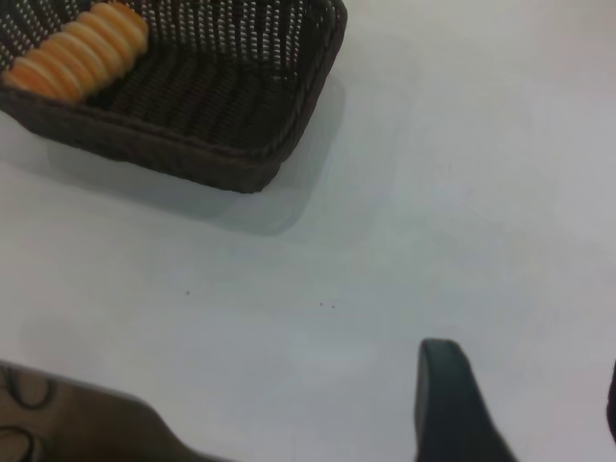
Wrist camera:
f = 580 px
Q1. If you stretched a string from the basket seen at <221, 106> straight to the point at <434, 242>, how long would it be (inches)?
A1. approx. 9.3 in

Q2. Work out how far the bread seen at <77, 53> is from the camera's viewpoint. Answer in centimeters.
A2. approx. 51.5 cm

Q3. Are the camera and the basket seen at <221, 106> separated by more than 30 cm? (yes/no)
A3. yes

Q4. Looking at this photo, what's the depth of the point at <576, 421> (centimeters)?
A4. approx. 41.9 cm

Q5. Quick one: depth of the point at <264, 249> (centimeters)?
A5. approx. 49.2 cm

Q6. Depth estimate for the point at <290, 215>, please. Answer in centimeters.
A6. approx. 51.0 cm

